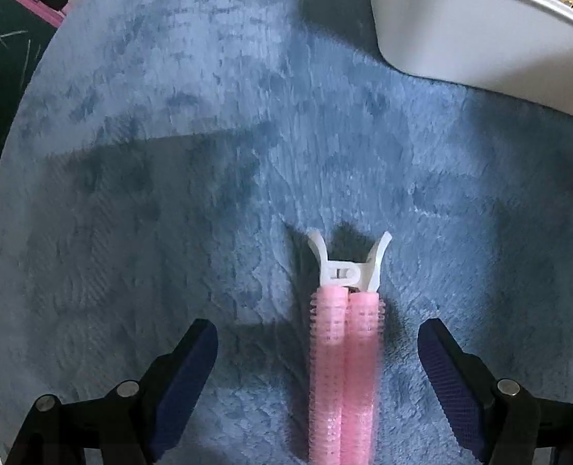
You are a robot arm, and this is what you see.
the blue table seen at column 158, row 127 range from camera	15.4 cm
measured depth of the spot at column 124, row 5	19.2 cm
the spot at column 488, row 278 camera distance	12.6 cm
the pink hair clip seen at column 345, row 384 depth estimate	10.2 cm
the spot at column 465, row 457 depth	10.5 cm
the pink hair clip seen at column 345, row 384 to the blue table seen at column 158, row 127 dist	15.1 cm
